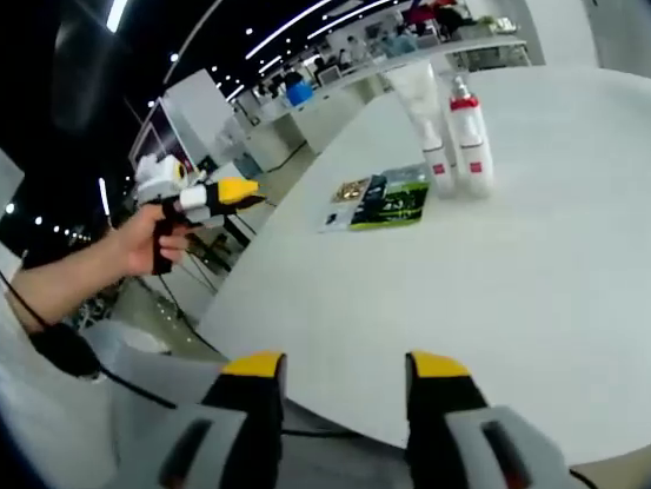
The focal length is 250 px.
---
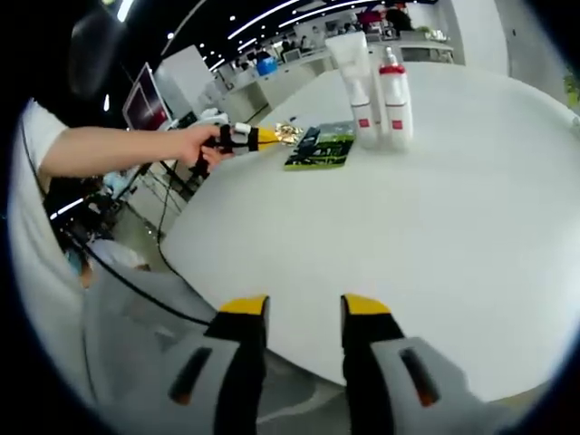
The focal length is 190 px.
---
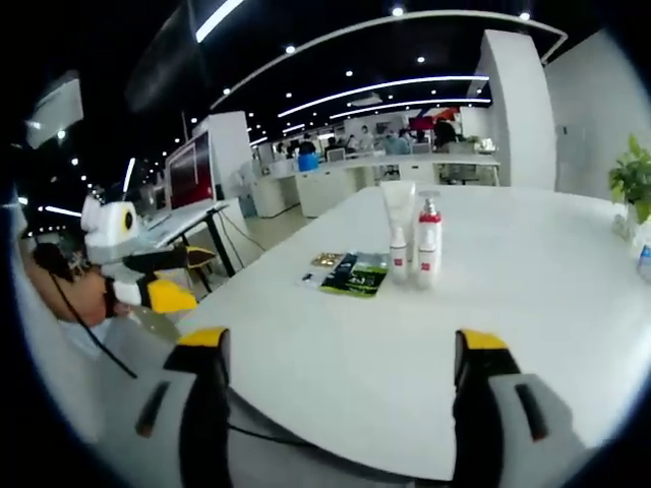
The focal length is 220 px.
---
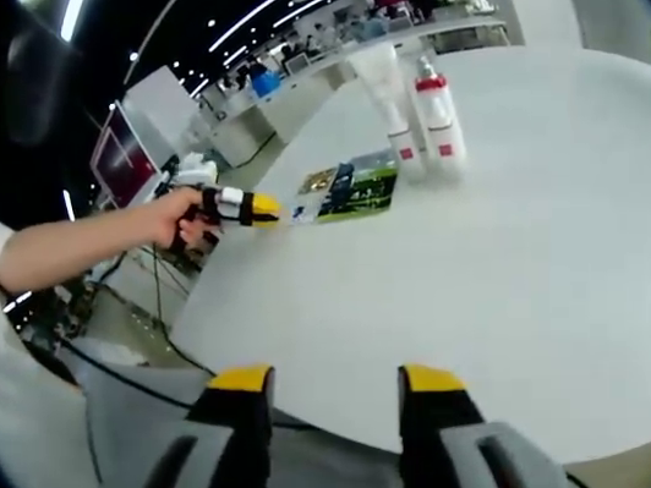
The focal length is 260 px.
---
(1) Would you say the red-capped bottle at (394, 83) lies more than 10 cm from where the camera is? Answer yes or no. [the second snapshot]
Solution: yes
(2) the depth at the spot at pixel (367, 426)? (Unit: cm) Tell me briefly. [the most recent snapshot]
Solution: The depth of the spot at pixel (367, 426) is 16.9 cm.
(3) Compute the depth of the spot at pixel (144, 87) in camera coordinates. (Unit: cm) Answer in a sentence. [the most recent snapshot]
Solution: The estimated depth of the spot at pixel (144, 87) from the camera is 305.5 cm.
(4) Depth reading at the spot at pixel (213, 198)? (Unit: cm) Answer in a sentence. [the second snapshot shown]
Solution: Relative to the camera, the spot at pixel (213, 198) sits at a depth of 38.4 cm.
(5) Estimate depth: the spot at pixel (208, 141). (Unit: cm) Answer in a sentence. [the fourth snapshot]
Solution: In camera coordinates, the spot at pixel (208, 141) has a depth of 379.4 cm.
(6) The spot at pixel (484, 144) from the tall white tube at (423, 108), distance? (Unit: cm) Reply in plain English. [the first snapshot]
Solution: Straight-line distance, the spot at pixel (484, 144) to the tall white tube at (423, 108): 8.8 cm.
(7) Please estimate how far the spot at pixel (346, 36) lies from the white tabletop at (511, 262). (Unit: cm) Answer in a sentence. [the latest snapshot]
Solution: The estimated distance from the white tabletop at (511, 262) to the spot at pixel (346, 36) is 518.1 cm.
